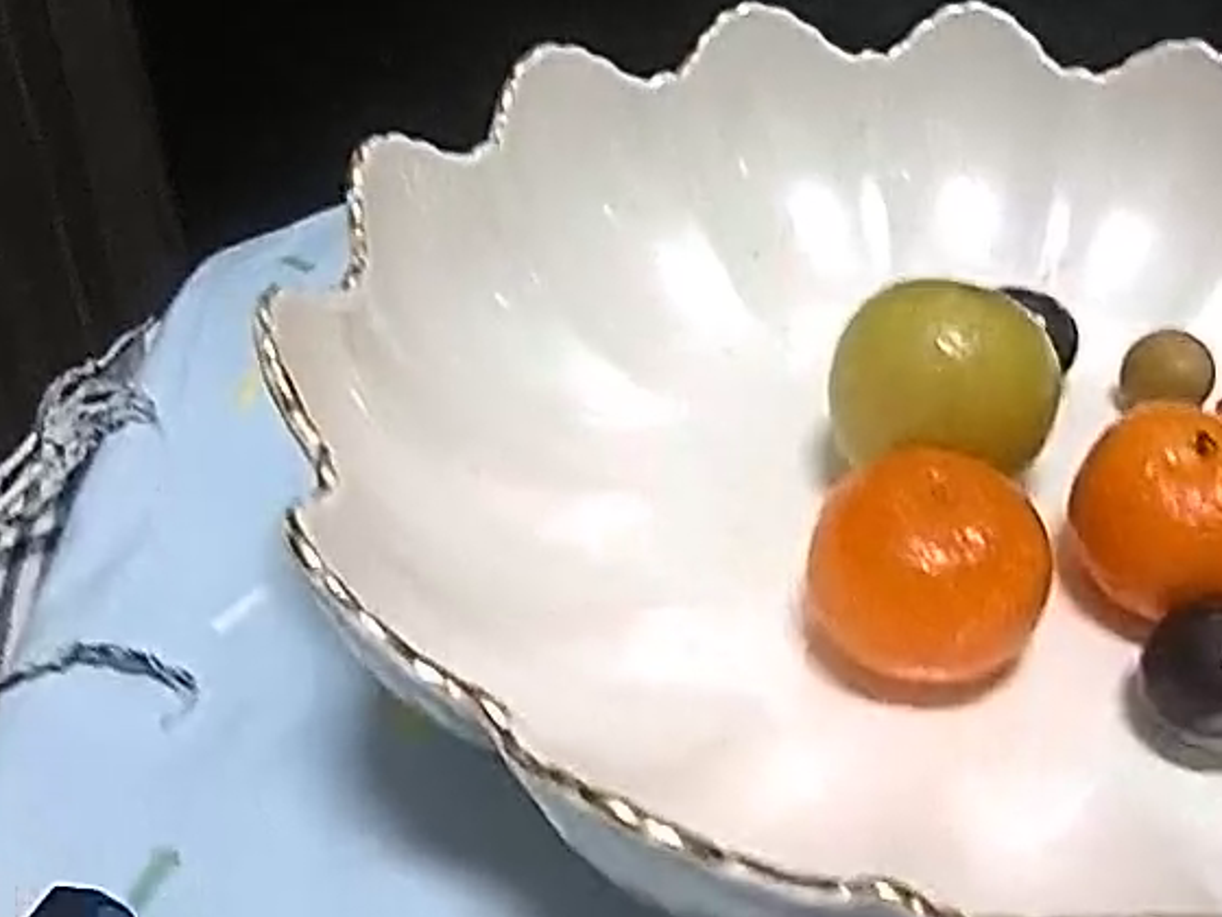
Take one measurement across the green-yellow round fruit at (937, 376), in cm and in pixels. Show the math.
Actual size ≈ 4.8 cm
Edge pixels: (828, 375), (1063, 378)
Size in the image = sqrt((1063 - 828)^2 + (378 - 375)^2) = 235 px
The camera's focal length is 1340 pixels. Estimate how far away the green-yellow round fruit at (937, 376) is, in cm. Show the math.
Distance from the camera = focal length * actual size / size in the image = 1340 * 4.8 / 235 = 27.4 cm
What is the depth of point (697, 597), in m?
0.266
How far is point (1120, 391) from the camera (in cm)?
31.5
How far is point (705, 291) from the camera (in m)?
0.327
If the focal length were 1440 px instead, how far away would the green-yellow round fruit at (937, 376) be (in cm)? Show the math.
Distance from the camera = focal length * actual size / size in the image = 1440 * 4.8 / 235 = 29.4 cm
